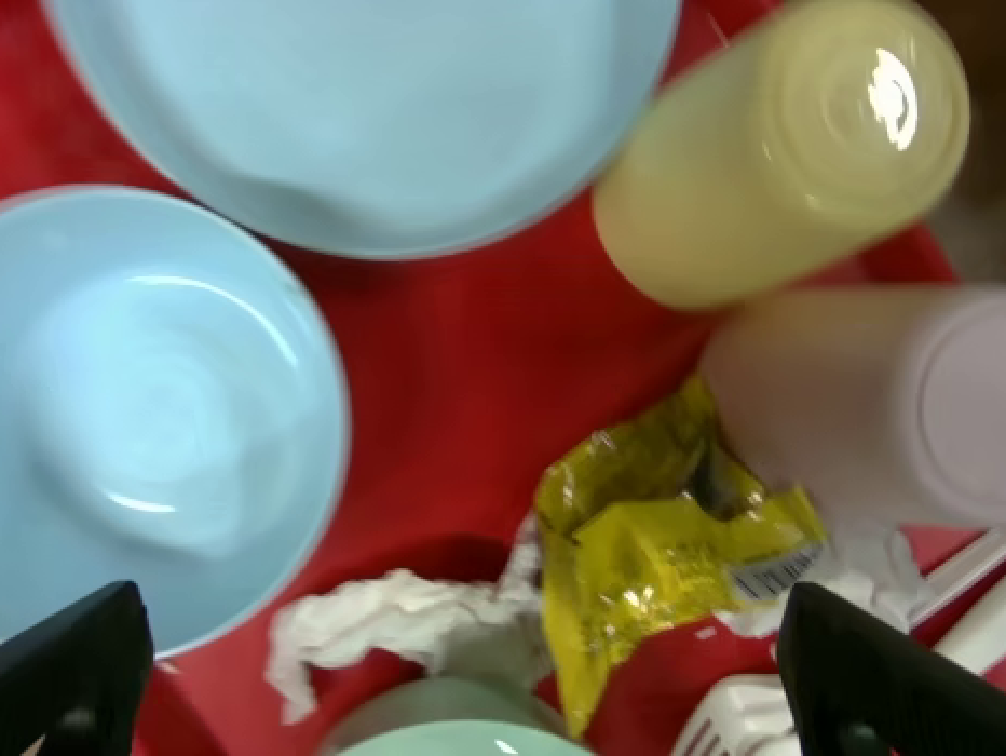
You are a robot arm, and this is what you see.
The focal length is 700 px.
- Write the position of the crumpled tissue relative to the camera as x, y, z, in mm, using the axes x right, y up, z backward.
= (-22, -75, -207)
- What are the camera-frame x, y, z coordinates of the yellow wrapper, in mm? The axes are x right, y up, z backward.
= (52, -47, -188)
